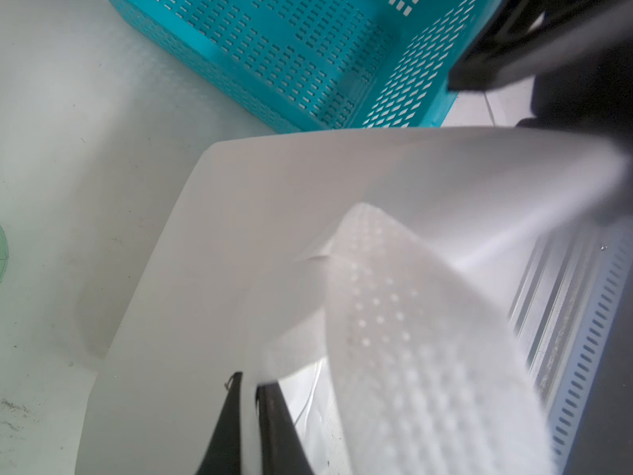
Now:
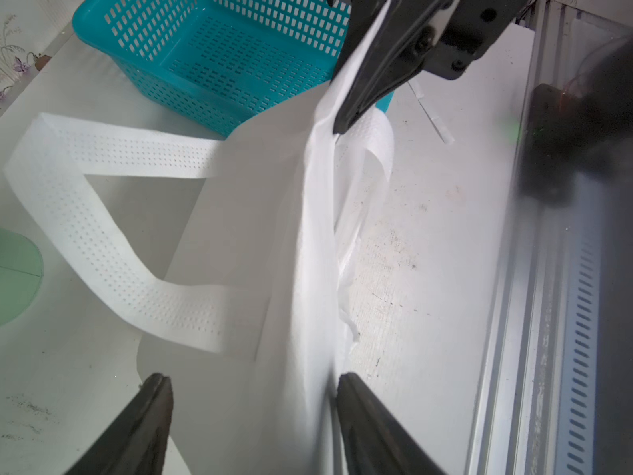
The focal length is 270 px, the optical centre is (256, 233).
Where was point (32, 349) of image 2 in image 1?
[2, 342]
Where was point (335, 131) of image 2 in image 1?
moved
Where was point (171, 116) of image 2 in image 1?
[168, 60]
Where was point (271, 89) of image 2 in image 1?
[297, 35]
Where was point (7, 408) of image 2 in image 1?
out of view
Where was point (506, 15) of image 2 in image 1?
moved
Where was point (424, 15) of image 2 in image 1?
moved
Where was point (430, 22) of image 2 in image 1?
moved
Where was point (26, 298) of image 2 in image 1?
out of view
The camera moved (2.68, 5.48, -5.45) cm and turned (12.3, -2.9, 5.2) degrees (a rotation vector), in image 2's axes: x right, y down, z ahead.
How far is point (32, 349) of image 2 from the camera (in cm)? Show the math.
In image 1: (2, 342)
Lens distortion: small, but non-square pixels can throw off triangulation
Depth ~ 29.8 cm
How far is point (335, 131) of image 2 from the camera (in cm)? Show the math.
In image 1: it moved, so can't triangulate
Depth ~ 12.5 cm
